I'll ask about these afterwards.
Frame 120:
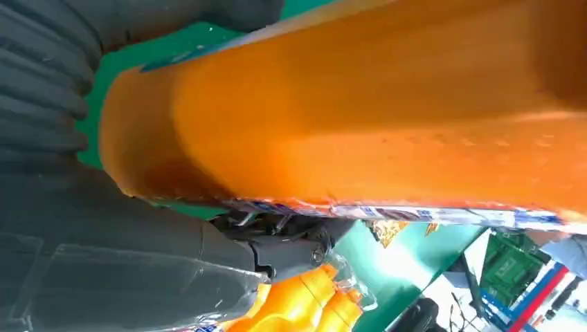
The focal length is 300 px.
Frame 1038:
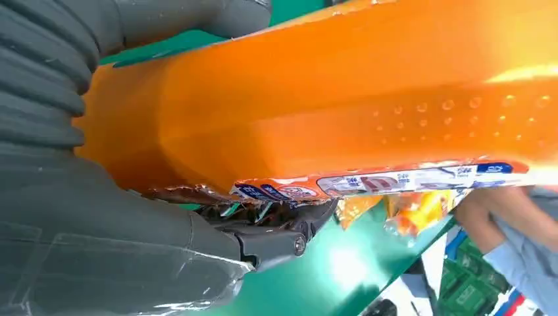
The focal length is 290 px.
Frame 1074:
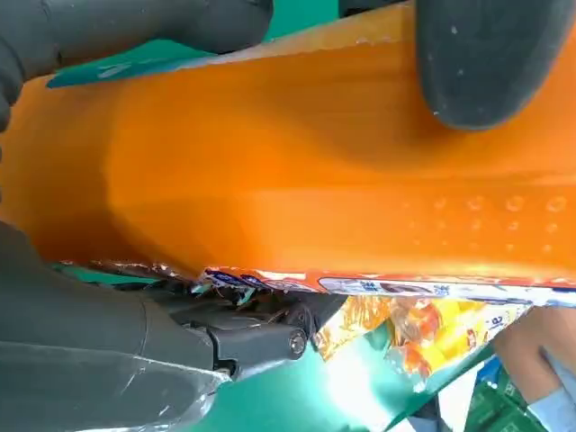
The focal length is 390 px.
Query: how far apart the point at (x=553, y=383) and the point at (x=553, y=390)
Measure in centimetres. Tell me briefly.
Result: Around 1.0 centimeters, point to point.
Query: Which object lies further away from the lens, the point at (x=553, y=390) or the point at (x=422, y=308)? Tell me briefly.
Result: It would be the point at (x=553, y=390).
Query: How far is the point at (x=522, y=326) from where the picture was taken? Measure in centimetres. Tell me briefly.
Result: Its depth is about 67.0 centimeters.
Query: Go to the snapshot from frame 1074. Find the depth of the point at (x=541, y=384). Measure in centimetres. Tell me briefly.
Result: Its depth is about 66.2 centimeters.
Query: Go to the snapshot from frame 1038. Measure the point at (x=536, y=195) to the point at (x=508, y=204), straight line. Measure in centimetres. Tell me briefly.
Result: I get 9.4 centimeters.
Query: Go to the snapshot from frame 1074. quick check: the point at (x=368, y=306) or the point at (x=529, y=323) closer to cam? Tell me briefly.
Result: The point at (x=368, y=306) is nearer the lens.
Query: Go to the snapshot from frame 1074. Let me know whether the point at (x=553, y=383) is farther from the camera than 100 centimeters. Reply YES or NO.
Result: NO.
